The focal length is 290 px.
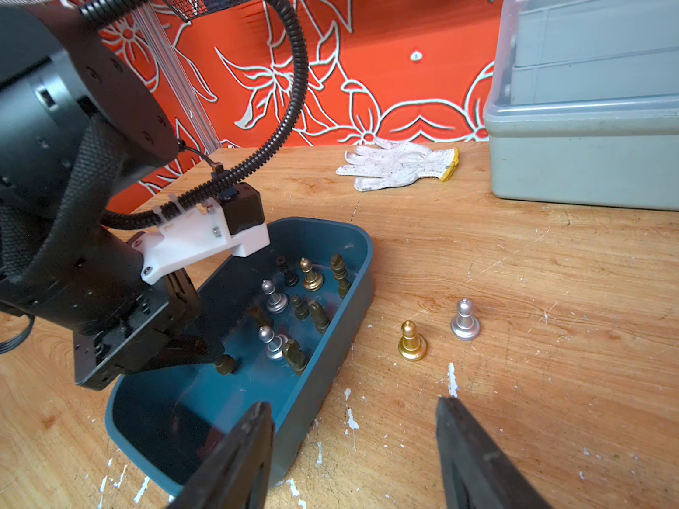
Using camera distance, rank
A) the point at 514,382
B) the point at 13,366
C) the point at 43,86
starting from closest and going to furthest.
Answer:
the point at 43,86 < the point at 514,382 < the point at 13,366

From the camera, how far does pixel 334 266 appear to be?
31.3 centimetres

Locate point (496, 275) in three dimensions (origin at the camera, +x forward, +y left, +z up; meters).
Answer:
(0.305, -0.168, -0.021)

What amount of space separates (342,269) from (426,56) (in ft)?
1.348

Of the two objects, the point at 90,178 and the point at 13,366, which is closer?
the point at 90,178

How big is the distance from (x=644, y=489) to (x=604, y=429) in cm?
3.2

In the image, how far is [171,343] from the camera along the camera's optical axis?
0.784 feet

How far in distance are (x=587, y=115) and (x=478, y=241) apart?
0.494 feet

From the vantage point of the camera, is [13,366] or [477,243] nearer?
[477,243]

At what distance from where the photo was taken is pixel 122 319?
0.199m

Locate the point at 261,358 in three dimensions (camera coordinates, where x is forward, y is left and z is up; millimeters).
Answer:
(315, 81, -101)

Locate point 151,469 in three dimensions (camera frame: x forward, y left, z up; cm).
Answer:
(19.6, 11.9, -12.7)

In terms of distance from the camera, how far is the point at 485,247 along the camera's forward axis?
335 mm

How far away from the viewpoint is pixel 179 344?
0.245 metres

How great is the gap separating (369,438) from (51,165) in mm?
249

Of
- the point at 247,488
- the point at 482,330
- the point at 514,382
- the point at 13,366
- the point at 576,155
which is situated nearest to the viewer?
the point at 247,488

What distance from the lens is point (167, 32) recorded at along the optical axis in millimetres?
732

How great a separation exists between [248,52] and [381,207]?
1.623 ft

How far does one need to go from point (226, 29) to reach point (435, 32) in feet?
1.520

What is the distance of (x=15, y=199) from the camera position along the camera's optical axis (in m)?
0.140

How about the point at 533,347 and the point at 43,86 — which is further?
the point at 533,347

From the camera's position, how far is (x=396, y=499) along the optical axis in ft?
0.670

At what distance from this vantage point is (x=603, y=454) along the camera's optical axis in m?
0.187
